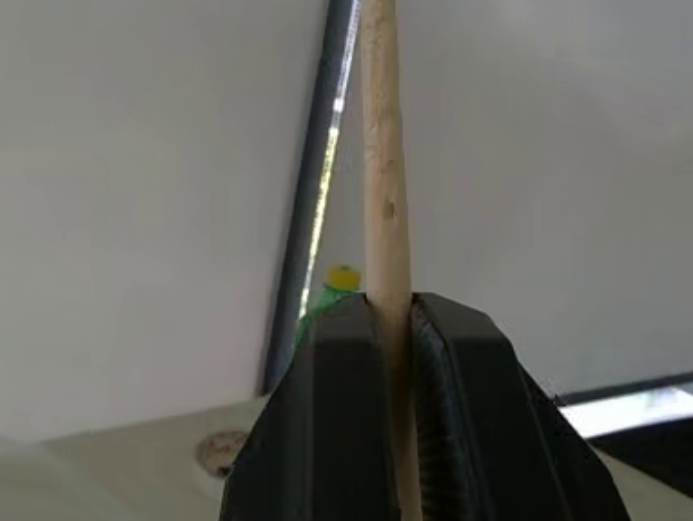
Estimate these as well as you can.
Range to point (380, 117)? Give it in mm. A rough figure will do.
The depth is 108 millimetres.

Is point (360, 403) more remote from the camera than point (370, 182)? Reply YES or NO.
NO.

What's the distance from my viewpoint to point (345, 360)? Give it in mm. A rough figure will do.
The camera is 74 millimetres from point (345, 360).

